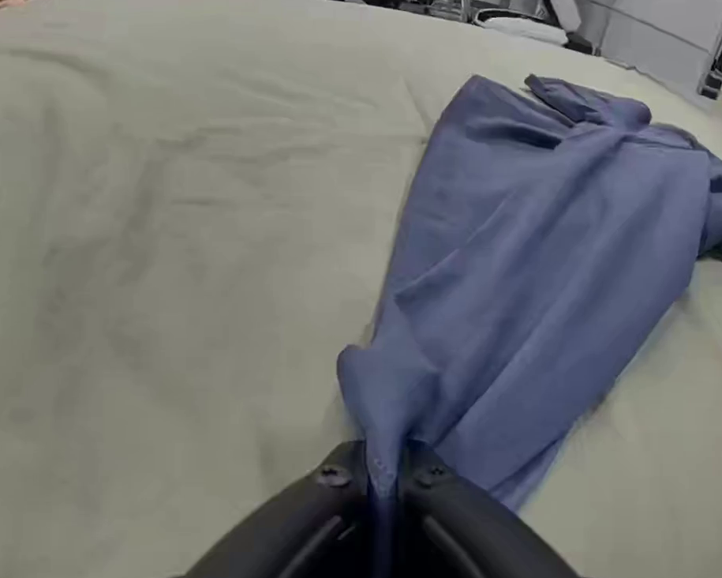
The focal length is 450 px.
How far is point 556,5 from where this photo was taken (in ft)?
6.769

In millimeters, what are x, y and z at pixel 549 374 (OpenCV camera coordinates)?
(65, 31, 146)

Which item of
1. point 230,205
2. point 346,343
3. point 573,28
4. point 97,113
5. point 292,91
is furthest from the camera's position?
point 573,28

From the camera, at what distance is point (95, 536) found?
0.330 feet

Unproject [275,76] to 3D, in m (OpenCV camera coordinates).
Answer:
(-0.080, -0.194, 0.377)

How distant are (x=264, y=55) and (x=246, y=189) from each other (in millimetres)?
285

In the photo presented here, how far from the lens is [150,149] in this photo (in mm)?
248

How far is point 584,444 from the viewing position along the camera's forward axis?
5.51 inches

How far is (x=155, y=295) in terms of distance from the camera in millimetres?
167

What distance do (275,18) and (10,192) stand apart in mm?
555

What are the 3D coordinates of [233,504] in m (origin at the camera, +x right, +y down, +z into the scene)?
(-0.036, 0.062, 0.117)

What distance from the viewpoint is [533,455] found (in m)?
0.131

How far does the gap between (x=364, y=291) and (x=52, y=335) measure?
12.5 centimetres

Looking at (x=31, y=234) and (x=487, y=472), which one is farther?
(x=31, y=234)

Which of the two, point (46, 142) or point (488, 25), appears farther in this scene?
point (488, 25)

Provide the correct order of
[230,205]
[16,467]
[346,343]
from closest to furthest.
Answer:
[16,467]
[346,343]
[230,205]

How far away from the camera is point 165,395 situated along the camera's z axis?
5.41 inches

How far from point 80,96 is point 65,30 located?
339 millimetres

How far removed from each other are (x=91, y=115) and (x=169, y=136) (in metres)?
0.081

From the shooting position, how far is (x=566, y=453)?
135 mm

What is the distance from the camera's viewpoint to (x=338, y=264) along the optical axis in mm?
195
